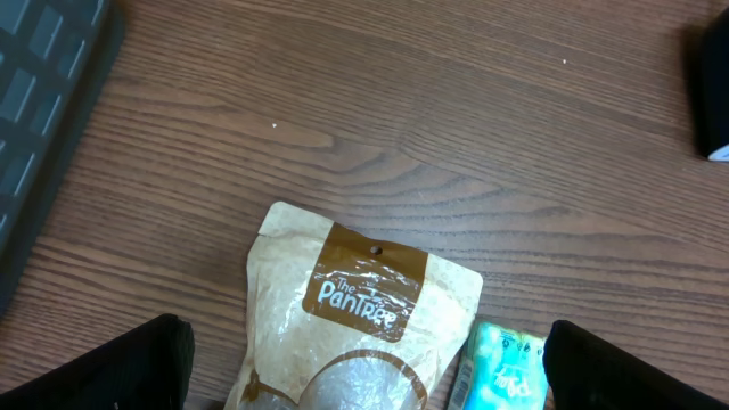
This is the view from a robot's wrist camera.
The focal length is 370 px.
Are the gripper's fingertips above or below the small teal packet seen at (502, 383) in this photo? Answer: The gripper's fingertips appear above the small teal packet seen at (502, 383) in the photo.
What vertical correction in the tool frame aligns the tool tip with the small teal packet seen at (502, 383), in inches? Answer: The TCP, moving up or down in gripper coordinates to center on the small teal packet seen at (502, 383), needs to go 5.0 in down.
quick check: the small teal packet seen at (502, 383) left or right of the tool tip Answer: Right, as far as I can tell.
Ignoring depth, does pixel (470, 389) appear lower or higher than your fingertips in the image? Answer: In the image, pixel (470, 389) appears lower than the fingertips.
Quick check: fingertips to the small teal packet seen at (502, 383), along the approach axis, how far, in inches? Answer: Roughly 3.4 in ahead of the tips.
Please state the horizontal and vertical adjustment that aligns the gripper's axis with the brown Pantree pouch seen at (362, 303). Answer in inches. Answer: Go 0.1 in to the left and 3.3 in down.
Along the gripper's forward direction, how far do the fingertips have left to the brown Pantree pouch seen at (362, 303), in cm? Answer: Approx. 10.9 cm.
